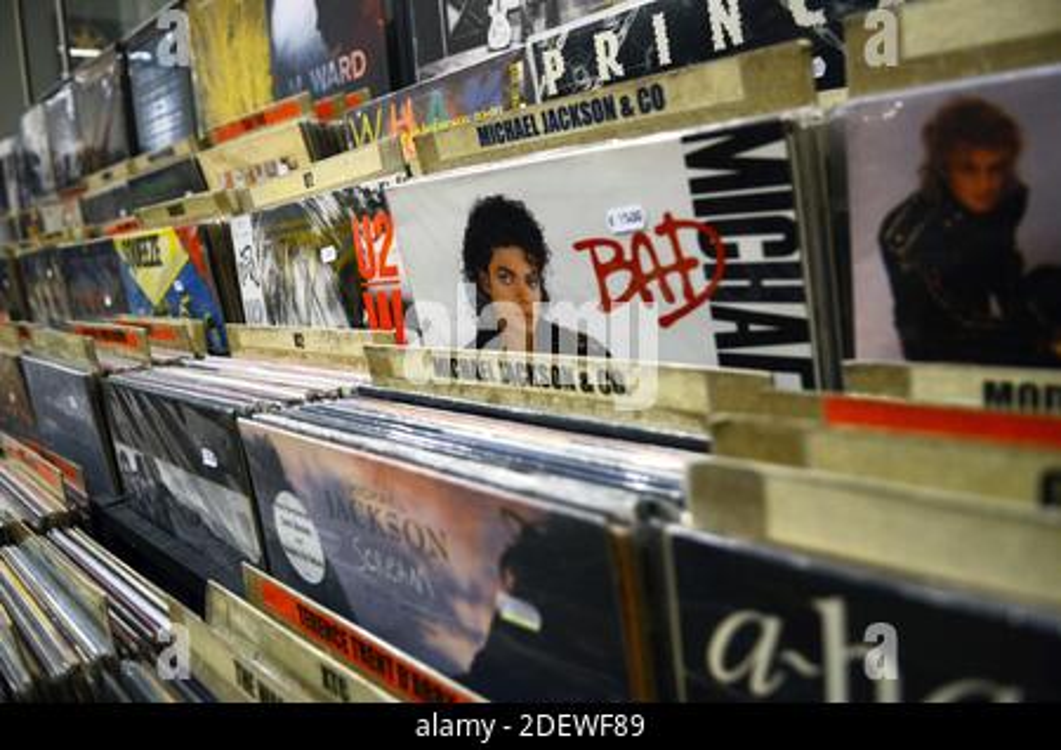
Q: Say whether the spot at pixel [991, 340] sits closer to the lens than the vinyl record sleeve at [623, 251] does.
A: Yep.
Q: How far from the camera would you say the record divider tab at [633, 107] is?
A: I'd say 28.0 inches.
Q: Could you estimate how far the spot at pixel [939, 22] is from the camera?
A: That's 22.5 inches.
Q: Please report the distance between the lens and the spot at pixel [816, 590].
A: 19.5 inches or so.
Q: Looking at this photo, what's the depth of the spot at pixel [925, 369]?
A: About 23.8 inches.
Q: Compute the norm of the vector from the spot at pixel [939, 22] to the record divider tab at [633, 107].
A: My estimate is 8.3 inches.
